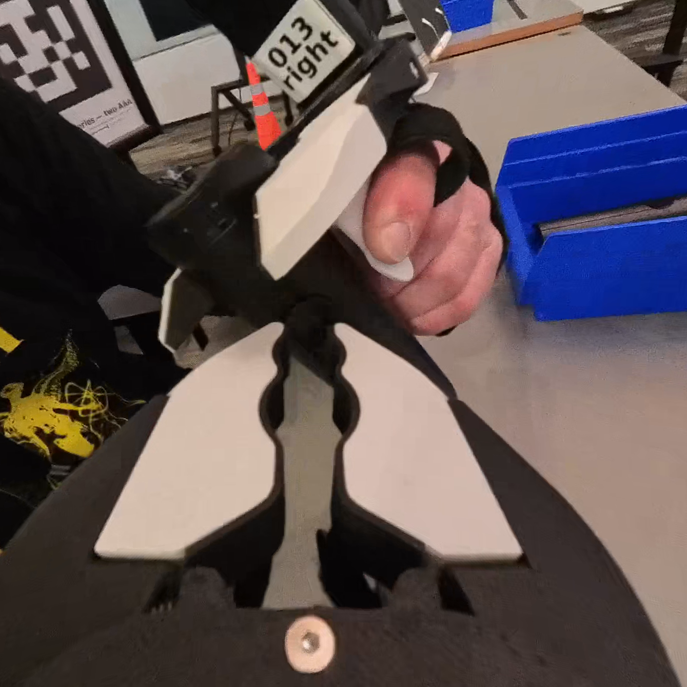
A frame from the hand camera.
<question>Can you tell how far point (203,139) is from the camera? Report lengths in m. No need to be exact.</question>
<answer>4.21 m</answer>
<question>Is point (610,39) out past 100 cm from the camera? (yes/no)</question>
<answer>yes</answer>
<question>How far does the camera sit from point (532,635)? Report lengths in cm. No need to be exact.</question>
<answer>6 cm</answer>
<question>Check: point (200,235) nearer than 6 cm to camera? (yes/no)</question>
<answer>no</answer>
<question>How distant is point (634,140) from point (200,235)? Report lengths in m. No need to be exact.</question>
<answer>0.53 m</answer>
